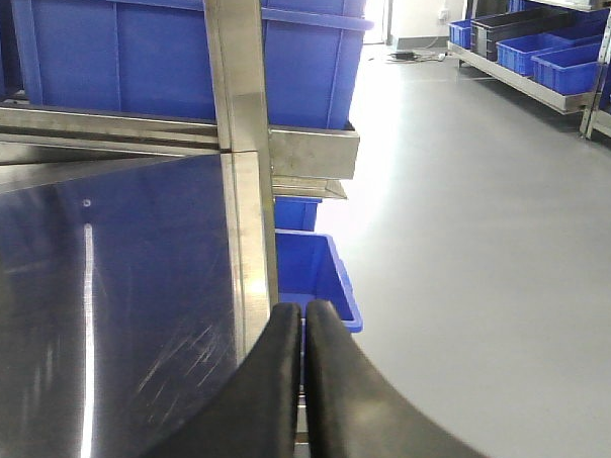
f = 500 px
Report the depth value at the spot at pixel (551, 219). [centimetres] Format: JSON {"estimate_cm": 207.4}
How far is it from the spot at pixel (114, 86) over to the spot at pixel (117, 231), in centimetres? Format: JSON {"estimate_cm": 30.8}
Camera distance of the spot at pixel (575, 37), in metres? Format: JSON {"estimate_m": 3.353}
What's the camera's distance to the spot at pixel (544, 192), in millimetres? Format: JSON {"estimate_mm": 2287}
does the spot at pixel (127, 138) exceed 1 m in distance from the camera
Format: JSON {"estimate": false}
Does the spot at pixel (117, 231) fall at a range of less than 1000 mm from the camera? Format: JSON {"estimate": true}
